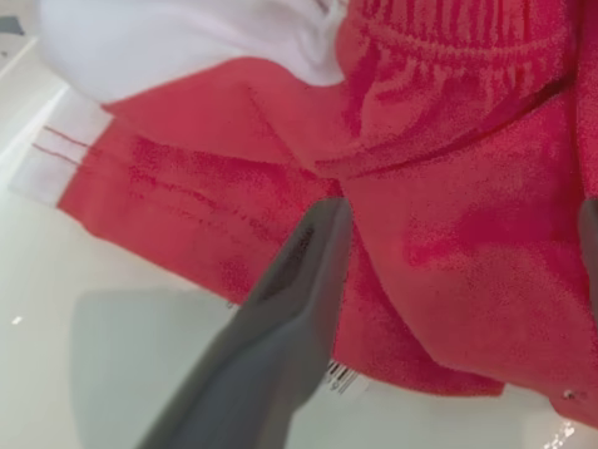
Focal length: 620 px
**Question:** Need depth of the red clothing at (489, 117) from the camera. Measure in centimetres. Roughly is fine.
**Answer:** 12 cm

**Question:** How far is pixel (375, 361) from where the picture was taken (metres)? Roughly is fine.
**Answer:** 0.15 m

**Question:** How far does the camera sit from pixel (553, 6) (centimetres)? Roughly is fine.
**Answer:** 10 cm

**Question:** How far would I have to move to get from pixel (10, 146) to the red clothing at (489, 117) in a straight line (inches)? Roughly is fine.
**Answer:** 5 in

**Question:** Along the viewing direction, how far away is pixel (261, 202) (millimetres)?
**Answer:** 156 mm

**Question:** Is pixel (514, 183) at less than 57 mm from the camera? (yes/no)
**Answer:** no

